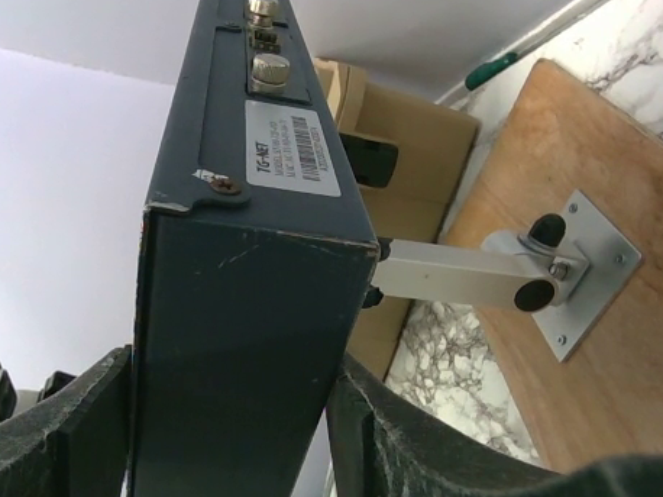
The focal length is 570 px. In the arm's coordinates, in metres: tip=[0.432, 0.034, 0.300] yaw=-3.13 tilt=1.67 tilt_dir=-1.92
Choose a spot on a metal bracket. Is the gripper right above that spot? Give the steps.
Metal bracket: at (615, 258)
Going straight down, the gripper lands: right of the picture
Offset right in the picture ≈ -0.013 m
Offset up in the picture ≈ 0.233 m
Picture right, in the arm's axes = (cos(yaw), sin(yaw)) = (cos(-3.13), sin(-3.13)) = (-1.000, -0.012)
Picture up, in the arm's axes = (-sin(yaw), cos(yaw)) = (0.012, -1.000)
Move = offset right * picture right + offset up * picture up = -0.013 * (-1.000, -0.012) + 0.233 * (0.012, -1.000) = (0.016, -0.233) m
Goal = tip + move = (0.432, 0.034) + (0.016, -0.233) = (0.448, -0.199) m
Length of the move = sqrt(0.016^2 + (-0.233)^2) = 0.234 m
Lined up (within 0.02 m)? 0.234 >= 0.02, so no
